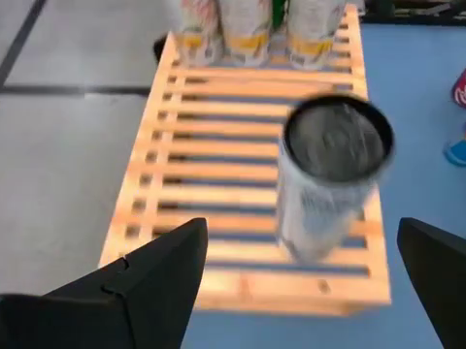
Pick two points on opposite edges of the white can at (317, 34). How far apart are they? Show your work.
True size ≈ 5.0 cm
Edges: (288, 33), (334, 35)
Size in the image = √((334 − 288)² + (35 − 33)²) = 46 px
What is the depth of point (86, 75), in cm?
166.1
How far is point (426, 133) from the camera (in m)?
0.564
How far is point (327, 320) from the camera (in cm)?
41.3
